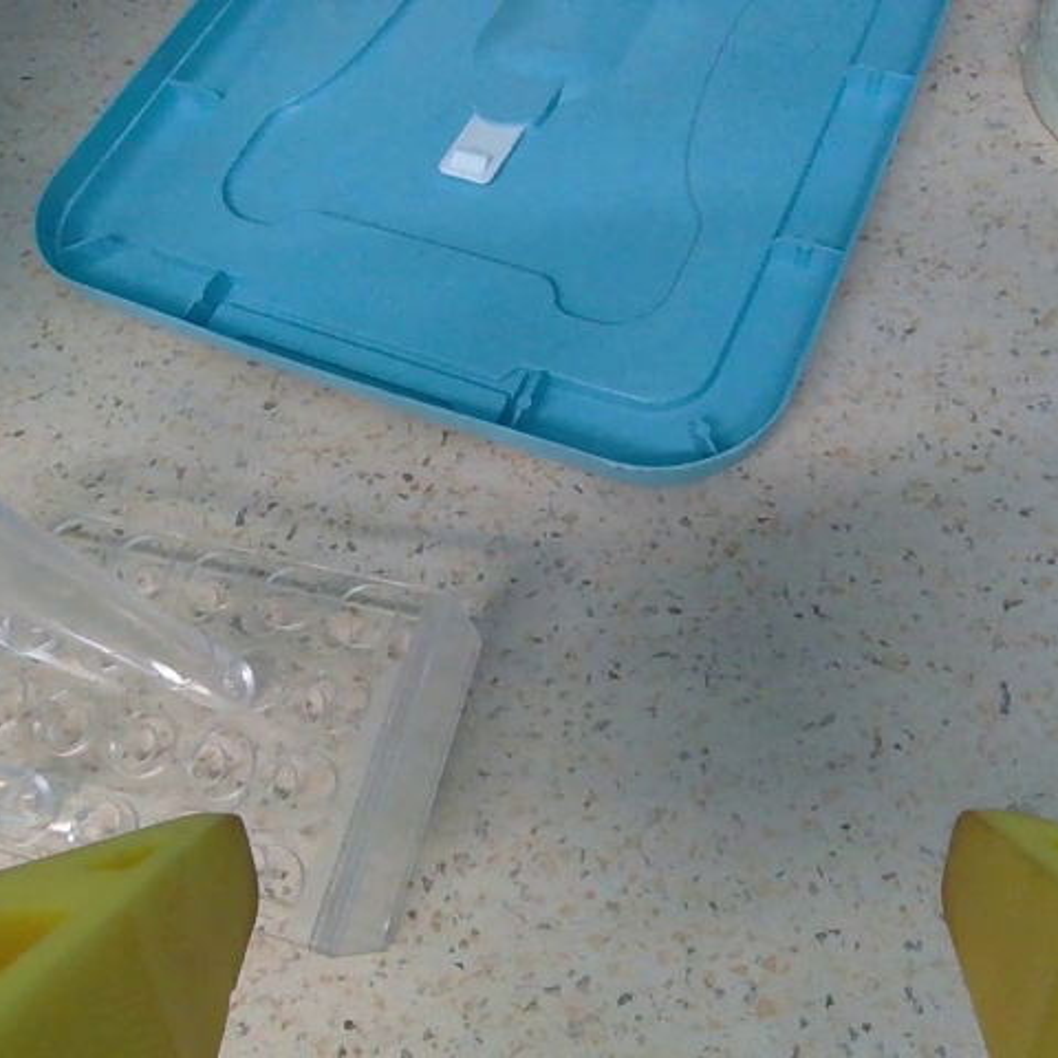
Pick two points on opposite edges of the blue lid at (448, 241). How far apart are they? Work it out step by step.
Actual span ≈ 25.2 cm
Edges: (38, 241), (856, 241)
Span in the image = 856 - 38 = 818 px
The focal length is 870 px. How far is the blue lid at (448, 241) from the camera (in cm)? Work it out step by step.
Depth = focal length × actual span / span in the image = 870 × 25.2 / 818 = 26.8 cm
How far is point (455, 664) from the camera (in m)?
0.20
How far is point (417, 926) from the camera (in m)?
0.19
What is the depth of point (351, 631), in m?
0.22
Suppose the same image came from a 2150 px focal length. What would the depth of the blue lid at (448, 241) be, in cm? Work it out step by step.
Depth = focal length × actual span / span in the image = 2150 × 25.2 / 818 = 66.2 cm
